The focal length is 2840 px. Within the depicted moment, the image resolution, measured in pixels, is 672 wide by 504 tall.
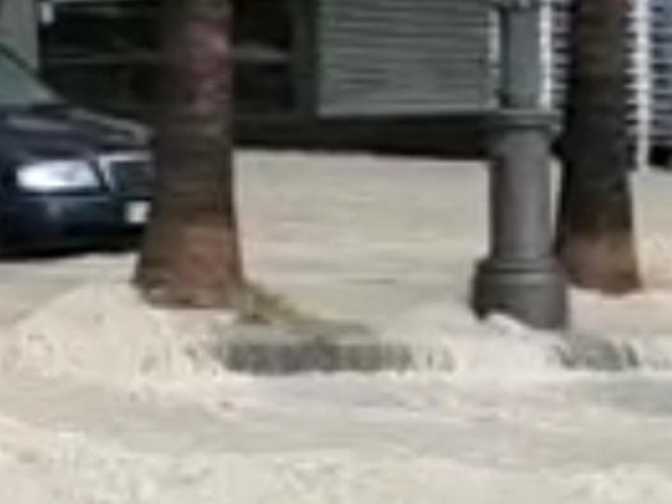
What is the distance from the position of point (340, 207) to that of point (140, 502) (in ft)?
34.3

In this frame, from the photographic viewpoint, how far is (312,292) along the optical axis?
46.3 ft

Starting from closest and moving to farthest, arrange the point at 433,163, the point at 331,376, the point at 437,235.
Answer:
1. the point at 331,376
2. the point at 437,235
3. the point at 433,163

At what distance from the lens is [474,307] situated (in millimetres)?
12996

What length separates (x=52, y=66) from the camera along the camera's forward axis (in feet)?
86.1

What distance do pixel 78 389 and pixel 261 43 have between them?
13331mm

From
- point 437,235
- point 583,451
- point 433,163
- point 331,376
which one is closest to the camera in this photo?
point 583,451

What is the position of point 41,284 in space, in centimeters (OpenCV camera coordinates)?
(-153, 17, 1467)

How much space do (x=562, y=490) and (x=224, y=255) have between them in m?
4.14

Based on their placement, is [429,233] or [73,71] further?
[73,71]

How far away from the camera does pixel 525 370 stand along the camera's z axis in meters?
12.1

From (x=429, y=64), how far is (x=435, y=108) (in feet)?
1.28

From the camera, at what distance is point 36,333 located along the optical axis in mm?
12320

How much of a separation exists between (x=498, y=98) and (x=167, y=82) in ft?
5.03

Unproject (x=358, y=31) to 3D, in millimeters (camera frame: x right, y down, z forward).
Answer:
(190, -1865, 24050)

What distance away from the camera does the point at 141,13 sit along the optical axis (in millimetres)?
25455

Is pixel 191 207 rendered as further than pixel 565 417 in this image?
Yes

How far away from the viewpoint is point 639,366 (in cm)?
1221

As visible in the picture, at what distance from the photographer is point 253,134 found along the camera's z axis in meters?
24.7

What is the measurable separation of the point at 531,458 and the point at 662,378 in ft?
7.10

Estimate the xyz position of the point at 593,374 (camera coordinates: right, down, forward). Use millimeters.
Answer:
(1088, 519, 12092)

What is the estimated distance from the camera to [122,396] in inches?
448

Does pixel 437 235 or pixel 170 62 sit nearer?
pixel 170 62
